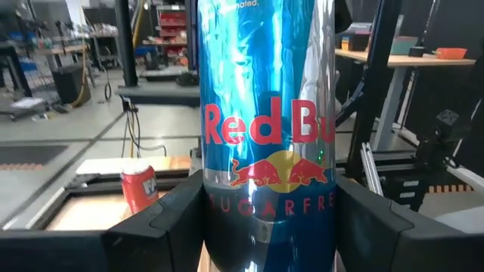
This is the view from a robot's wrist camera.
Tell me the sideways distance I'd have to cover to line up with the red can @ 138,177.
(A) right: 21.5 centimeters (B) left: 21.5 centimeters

(B) left: 21.5 centimeters

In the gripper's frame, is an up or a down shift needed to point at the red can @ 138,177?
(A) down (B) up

(A) down

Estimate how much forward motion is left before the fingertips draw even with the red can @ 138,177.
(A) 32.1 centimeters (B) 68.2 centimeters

(A) 32.1 centimeters

